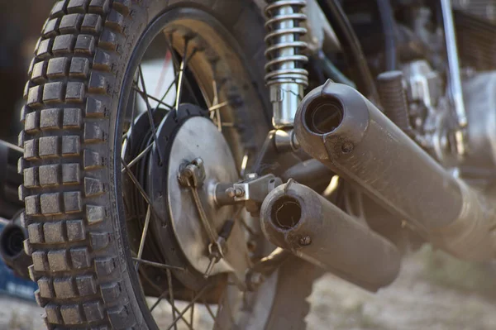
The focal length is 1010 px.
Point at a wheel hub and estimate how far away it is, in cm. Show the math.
Pixel: (181, 203)
Edges: (181, 105), (201, 282)
Apparent size = √((201 - 181)² + (282 - 105)²) = 178 px
Actual size ≈ 21.2 cm
Depth = focal length · actual size / apparent size = 1010 · 21.2 / 178 = 120.3 cm
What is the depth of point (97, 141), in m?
1.05
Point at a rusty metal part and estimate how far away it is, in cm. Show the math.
Pixel: (328, 237)
Edges: (265, 199), (396, 275)
Apparent size = √((396 - 265)² + (275 - 199)²) = 151 px
Actual size ≈ 16.7 cm
Depth = focal length · actual size / apparent size = 1010 · 16.7 / 151 = 111.7 cm
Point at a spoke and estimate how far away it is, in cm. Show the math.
Pixel: (150, 117)
Edges: (140, 64), (161, 163)
Apparent size = √((161 - 140)² + (163 - 64)²) = 101 px
Actual size ≈ 11.7 cm
Depth = focal length · actual size / apparent size = 1010 · 11.7 / 101 = 117.0 cm
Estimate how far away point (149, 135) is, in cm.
119.2
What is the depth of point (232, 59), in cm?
134.8
